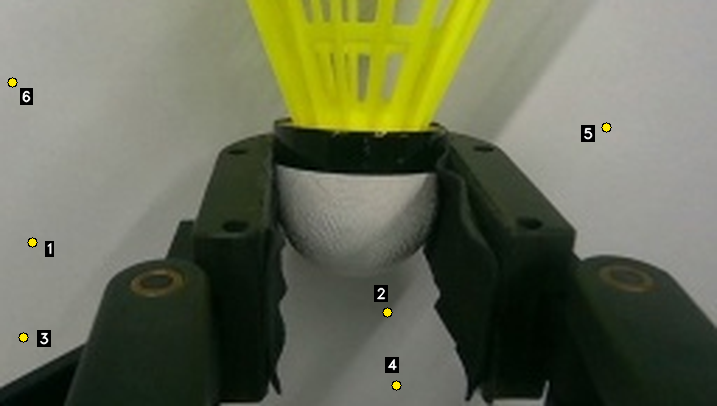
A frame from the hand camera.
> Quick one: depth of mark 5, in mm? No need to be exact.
130
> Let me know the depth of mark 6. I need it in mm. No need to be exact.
116
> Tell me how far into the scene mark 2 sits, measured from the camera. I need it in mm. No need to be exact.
122
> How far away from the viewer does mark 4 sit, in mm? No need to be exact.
121
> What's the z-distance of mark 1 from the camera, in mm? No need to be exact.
114
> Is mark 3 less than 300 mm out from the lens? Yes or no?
yes
